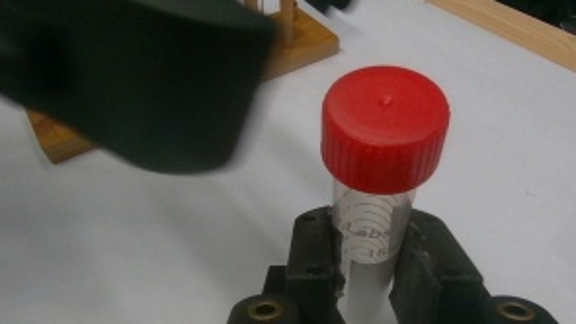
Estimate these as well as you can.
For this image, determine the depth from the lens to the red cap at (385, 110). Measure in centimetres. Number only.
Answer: 5.6
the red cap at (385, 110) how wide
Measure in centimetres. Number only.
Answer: 1.6
